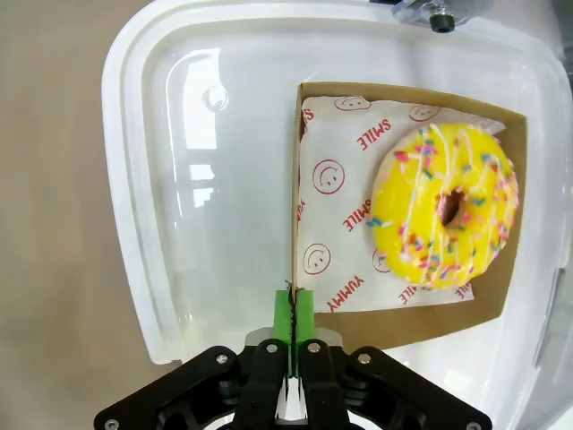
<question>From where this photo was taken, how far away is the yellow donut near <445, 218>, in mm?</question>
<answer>160 millimetres</answer>
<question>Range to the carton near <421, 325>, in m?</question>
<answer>0.179 metres</answer>
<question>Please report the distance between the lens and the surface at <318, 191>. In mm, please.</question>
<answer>167 millimetres</answer>
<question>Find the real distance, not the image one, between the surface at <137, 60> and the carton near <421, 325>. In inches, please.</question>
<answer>8.2 inches</answer>
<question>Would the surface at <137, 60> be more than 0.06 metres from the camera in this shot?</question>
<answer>yes</answer>
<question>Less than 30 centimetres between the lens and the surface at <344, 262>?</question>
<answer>yes</answer>
